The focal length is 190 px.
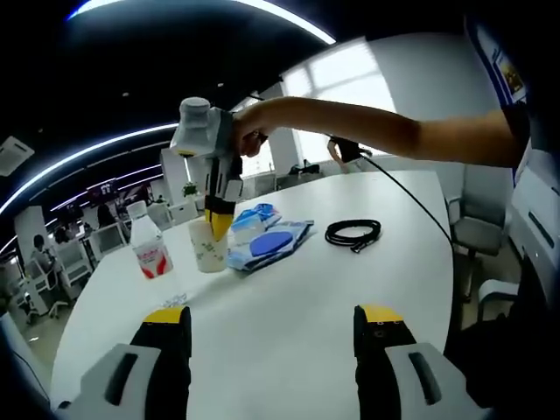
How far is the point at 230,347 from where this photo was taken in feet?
0.560

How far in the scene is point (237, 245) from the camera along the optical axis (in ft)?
1.447

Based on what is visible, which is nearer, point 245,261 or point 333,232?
point 245,261

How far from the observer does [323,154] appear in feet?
8.784

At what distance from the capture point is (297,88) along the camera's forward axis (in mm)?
2524

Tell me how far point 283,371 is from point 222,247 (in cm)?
21.2

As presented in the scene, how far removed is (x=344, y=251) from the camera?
1.113 ft

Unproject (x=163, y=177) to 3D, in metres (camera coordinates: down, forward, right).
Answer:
(-1.248, 4.526, -3.318)

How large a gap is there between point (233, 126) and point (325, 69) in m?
2.908

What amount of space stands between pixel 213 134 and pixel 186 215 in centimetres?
317.5

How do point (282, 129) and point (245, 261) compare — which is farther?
point (282, 129)

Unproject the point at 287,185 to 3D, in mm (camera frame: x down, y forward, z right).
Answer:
(-535, 2861, 155)

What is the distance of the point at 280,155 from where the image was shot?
329.3 centimetres

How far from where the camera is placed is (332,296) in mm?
231

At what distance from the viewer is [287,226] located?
493 mm

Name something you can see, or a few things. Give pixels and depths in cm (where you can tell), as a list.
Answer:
- water bottle (148,249)
- cup (210,245): 28.0 cm
- blue packet (268,243): 41.6 cm
- coiled black cable (352,233)

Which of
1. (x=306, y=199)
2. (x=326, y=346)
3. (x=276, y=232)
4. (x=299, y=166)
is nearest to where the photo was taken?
(x=326, y=346)

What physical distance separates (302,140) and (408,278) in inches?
119.63
